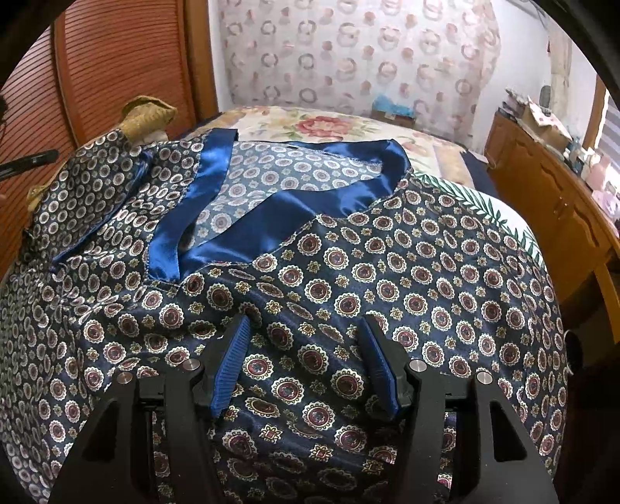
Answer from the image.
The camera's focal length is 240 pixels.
> Need the farther of pixel (x=426, y=367) and pixel (x=148, y=288) from the camera.
Pixel (x=148, y=288)
> distance pixel (x=419, y=125) and pixel (x=426, y=367)
(Unit: mm)
1964 mm
> Guess how far pixel (x=428, y=324) is from the lens. (Unit: mm)
122 mm
